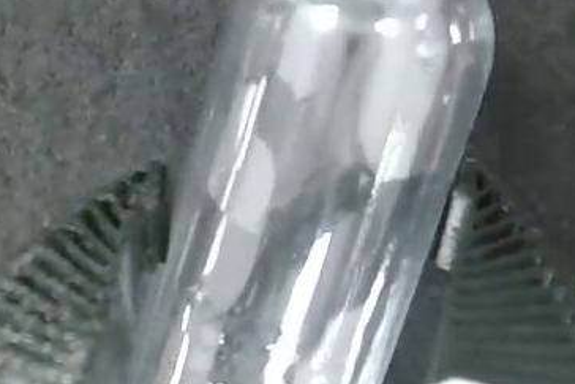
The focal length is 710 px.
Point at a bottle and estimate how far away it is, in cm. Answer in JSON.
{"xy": [354, 62], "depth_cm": 12.5}
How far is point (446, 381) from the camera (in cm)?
9.9
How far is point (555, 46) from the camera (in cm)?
12.6
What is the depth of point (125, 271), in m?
0.126
